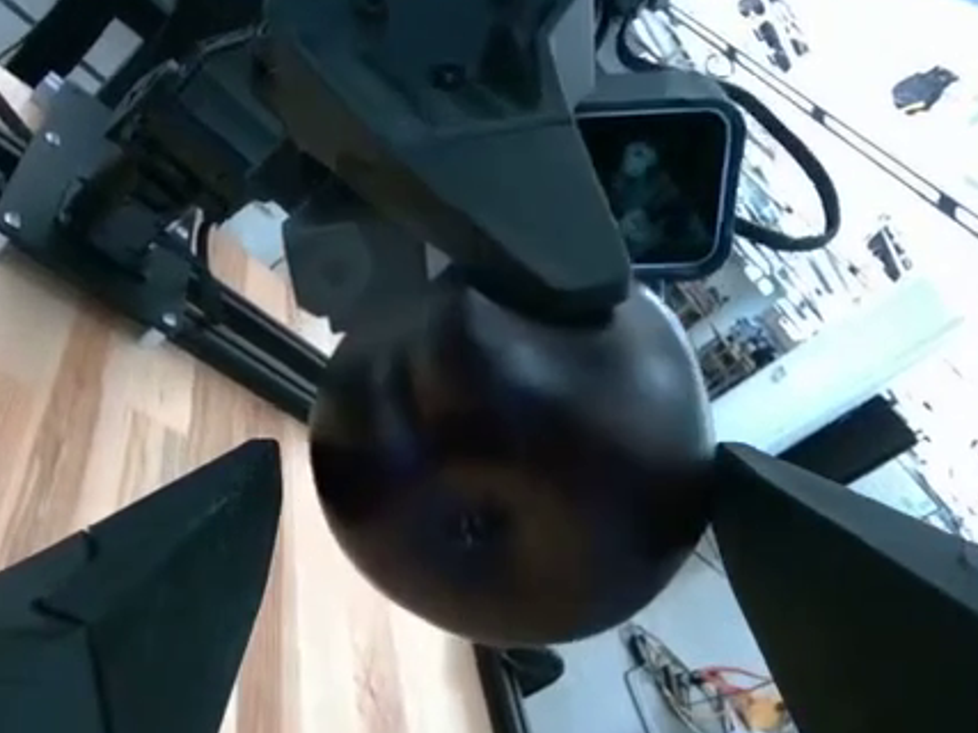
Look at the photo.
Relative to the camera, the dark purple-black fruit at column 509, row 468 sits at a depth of 9.2 cm.
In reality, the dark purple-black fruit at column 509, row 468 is 5.3 cm wide.
